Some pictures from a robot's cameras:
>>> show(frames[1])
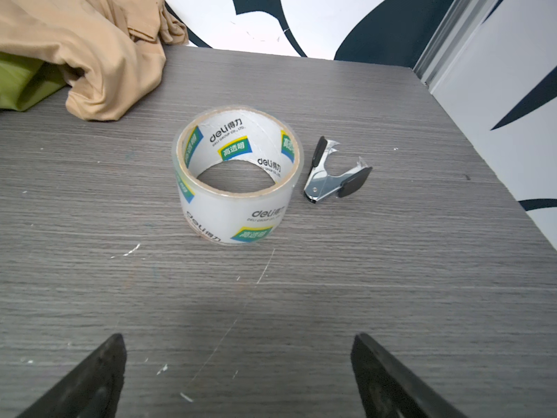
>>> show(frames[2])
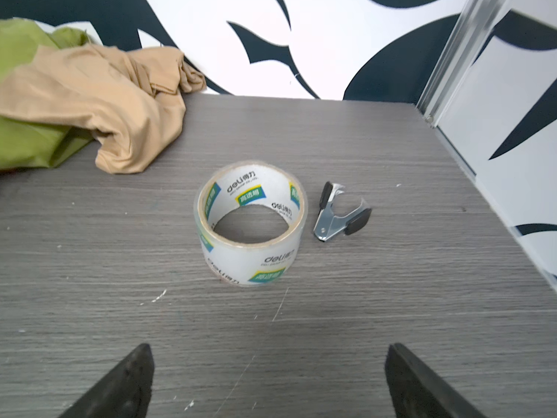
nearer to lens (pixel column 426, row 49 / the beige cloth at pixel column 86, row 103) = beige cloth at pixel column 86, row 103
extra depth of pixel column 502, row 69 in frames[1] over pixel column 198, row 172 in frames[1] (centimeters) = 16.5
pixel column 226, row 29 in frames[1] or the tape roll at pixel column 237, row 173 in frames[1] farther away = pixel column 226, row 29 in frames[1]
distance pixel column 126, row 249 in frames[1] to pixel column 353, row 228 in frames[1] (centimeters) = 17.1
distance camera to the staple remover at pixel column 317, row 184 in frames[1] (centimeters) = 19.9
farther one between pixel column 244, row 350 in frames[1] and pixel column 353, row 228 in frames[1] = pixel column 353, row 228 in frames[1]
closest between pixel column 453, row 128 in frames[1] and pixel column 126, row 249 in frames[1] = pixel column 126, row 249 in frames[1]
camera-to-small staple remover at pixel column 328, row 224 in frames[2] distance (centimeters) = 22.8
